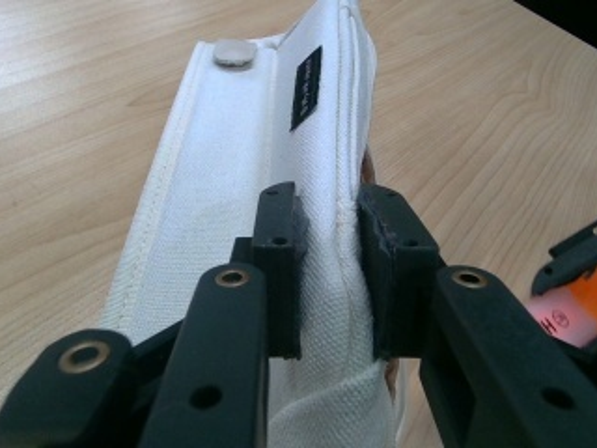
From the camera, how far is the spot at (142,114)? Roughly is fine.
0.23m
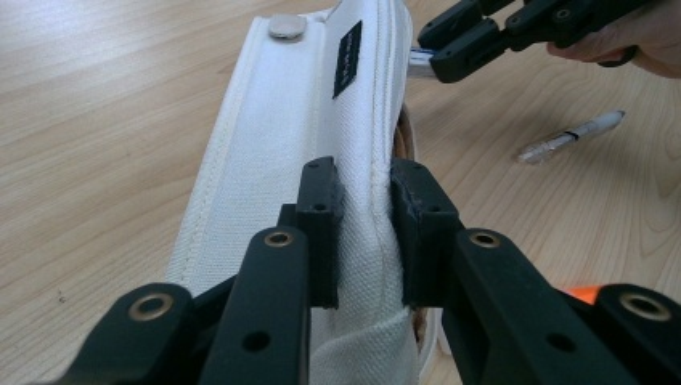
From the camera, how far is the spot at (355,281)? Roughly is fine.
0.09m
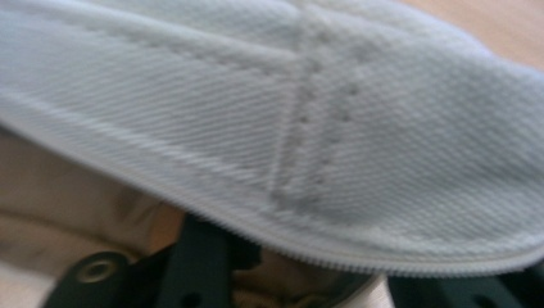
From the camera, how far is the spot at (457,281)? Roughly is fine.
0.06m
